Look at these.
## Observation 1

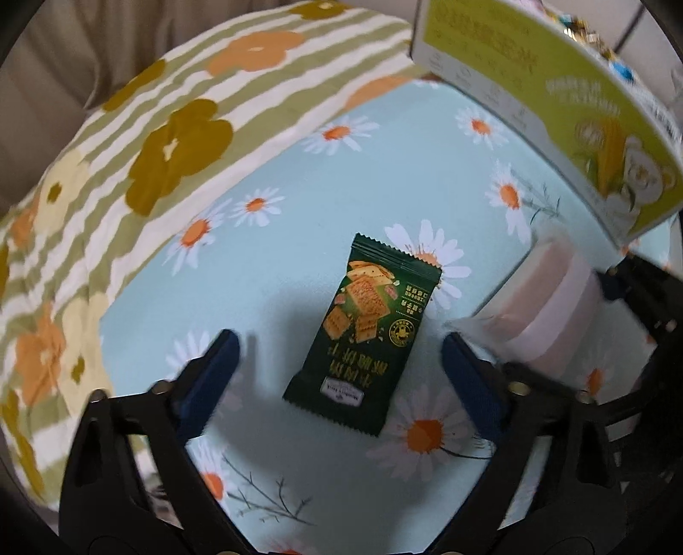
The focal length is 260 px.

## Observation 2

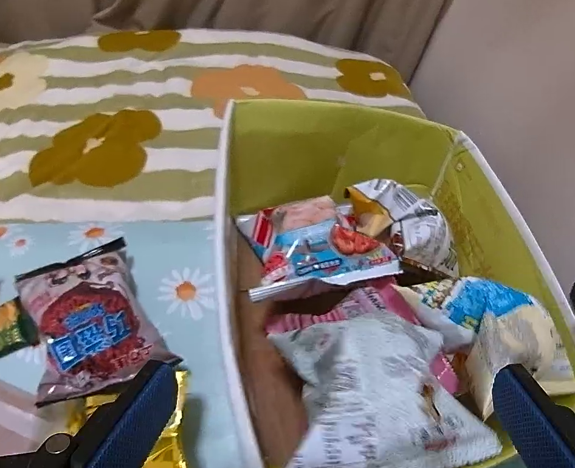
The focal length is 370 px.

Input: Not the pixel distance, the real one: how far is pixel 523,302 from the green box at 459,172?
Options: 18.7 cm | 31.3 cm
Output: 18.7 cm
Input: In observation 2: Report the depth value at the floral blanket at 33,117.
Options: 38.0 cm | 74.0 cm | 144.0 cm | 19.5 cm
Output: 74.0 cm
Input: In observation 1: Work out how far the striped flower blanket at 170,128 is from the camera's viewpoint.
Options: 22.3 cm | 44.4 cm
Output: 44.4 cm
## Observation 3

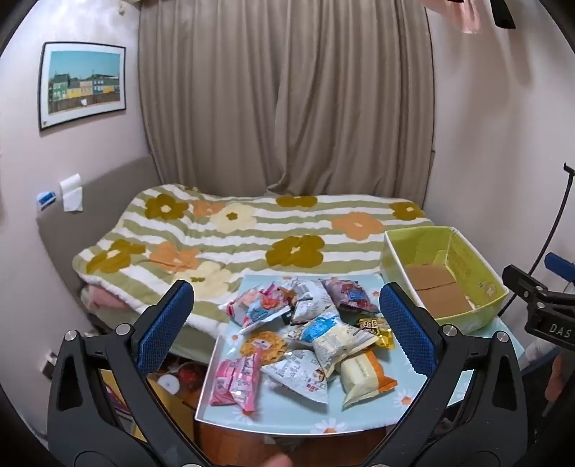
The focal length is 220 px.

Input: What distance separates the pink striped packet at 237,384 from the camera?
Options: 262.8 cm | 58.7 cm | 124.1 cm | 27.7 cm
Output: 27.7 cm
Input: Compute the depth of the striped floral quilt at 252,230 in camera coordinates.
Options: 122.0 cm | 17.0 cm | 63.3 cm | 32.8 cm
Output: 122.0 cm
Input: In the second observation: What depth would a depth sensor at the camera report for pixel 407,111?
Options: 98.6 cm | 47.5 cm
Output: 98.6 cm
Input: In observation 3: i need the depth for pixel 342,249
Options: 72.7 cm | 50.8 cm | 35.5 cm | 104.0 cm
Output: 104.0 cm
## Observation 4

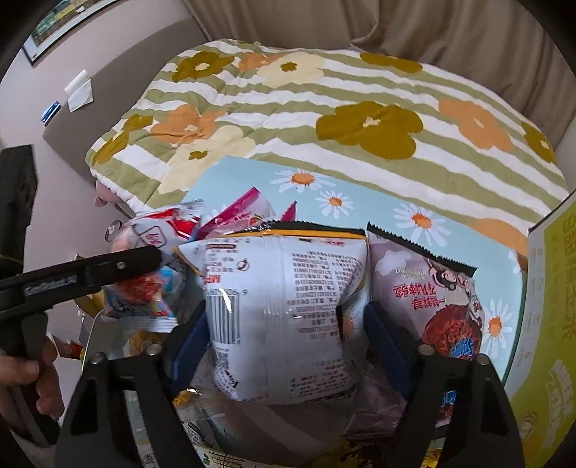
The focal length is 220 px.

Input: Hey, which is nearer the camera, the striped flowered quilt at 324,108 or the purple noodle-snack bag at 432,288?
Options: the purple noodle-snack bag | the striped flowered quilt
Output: the purple noodle-snack bag
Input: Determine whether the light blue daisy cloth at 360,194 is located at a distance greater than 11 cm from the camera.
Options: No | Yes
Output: Yes
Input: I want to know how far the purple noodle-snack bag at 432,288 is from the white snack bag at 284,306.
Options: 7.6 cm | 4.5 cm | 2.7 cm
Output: 7.6 cm
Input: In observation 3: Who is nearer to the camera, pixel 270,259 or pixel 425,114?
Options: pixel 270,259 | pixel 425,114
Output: pixel 270,259
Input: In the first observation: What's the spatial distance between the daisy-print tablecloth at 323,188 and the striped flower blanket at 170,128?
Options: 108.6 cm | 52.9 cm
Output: 52.9 cm
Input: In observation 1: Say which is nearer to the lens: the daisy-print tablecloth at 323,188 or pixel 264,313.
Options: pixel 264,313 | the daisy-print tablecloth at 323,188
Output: pixel 264,313
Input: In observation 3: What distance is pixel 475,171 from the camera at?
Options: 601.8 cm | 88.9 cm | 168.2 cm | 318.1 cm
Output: 88.9 cm
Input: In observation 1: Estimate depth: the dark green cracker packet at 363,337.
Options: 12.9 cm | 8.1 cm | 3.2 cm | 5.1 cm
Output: 12.9 cm
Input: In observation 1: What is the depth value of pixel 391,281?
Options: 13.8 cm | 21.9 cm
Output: 13.8 cm
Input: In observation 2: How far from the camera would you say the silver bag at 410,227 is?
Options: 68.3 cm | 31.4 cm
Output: 31.4 cm
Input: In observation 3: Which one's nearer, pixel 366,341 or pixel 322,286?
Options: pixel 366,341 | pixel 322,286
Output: pixel 366,341
